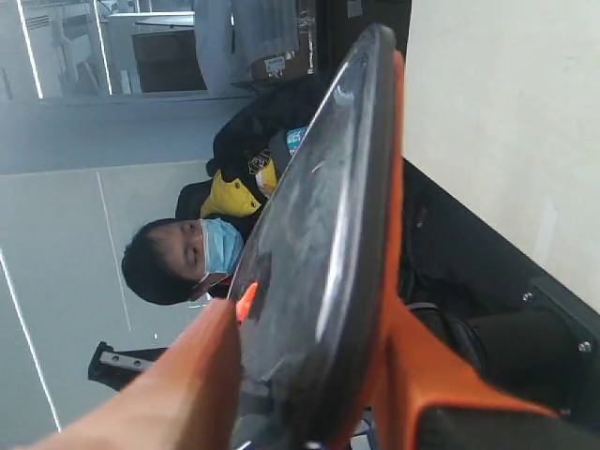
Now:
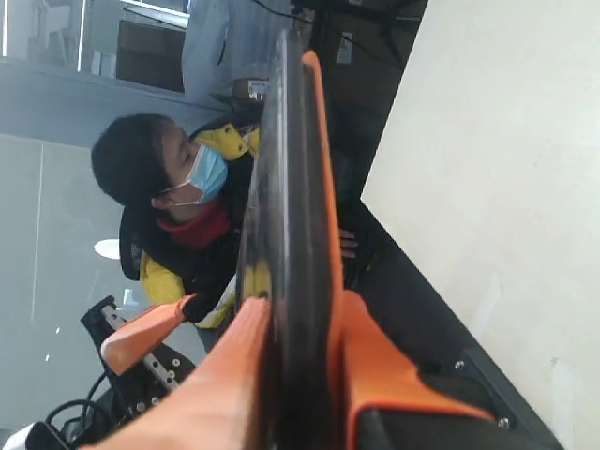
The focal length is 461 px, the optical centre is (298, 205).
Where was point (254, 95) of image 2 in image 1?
[274, 73]
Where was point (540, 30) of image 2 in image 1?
out of view
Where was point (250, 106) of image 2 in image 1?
[275, 85]
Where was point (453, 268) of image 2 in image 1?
[503, 200]
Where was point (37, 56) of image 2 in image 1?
[68, 91]
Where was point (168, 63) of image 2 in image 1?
[187, 64]
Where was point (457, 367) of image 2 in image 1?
[525, 299]
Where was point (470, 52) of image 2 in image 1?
out of view
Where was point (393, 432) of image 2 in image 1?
on the gripper
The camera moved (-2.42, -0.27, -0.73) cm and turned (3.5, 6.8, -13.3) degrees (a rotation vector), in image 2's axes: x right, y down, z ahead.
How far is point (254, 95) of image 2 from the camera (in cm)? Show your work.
In image 1: (274, 73)
Lens distortion: small
Without the rotation = (274, 73) rotated by (-3.5, -6.8, 13.3) degrees = (248, 93)
Shift in x = 248 - 254 = -6 px, too small to triangulate
Depth by eye ~ 184.4 cm
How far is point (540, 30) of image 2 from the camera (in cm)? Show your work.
In image 1: out of view, so can't triangulate
Depth by eye ~ 48.0 cm
